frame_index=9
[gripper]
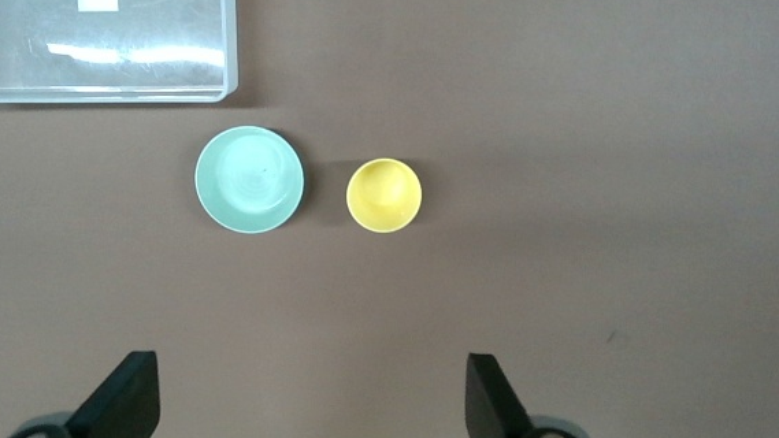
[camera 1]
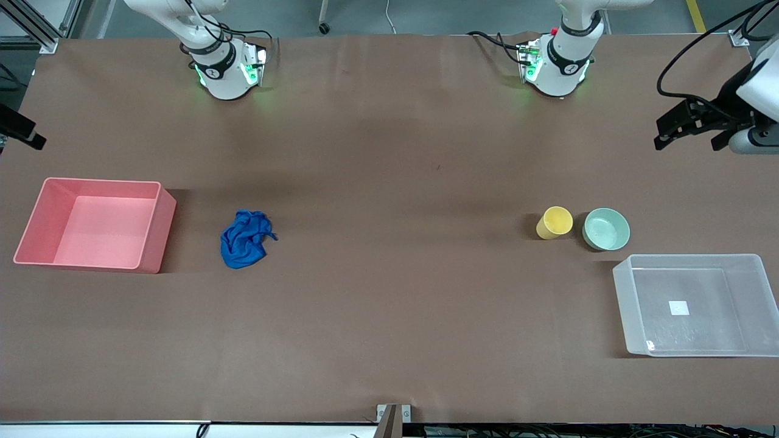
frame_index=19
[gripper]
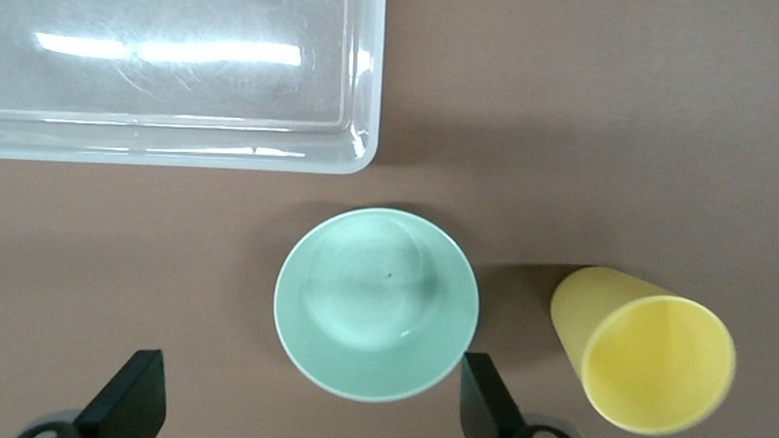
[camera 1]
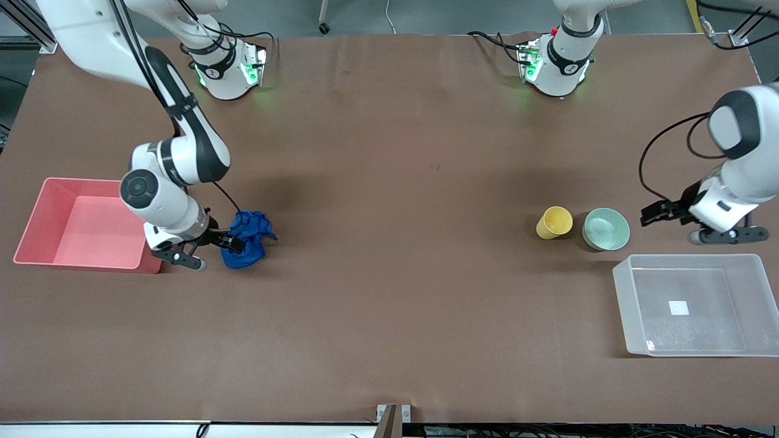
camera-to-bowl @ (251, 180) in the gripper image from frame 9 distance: 626 millimetres
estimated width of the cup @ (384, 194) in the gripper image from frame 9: 83 millimetres
